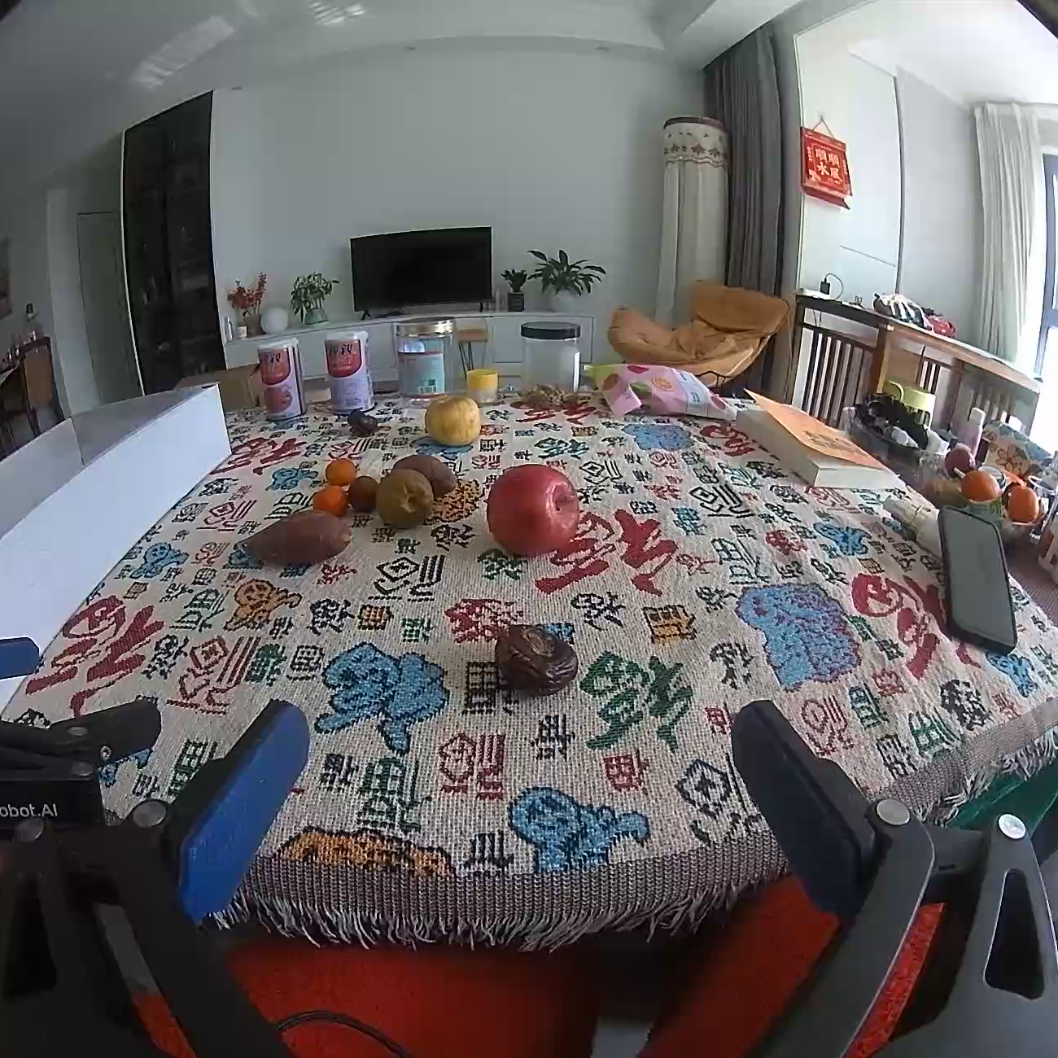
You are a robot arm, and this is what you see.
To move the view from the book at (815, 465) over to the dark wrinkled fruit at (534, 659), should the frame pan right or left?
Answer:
left
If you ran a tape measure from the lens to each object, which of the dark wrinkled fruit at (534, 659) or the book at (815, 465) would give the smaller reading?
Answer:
the dark wrinkled fruit
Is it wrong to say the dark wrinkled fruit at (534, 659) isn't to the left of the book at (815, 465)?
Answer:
yes
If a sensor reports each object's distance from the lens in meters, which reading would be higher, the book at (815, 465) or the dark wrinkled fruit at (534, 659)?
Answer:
the book
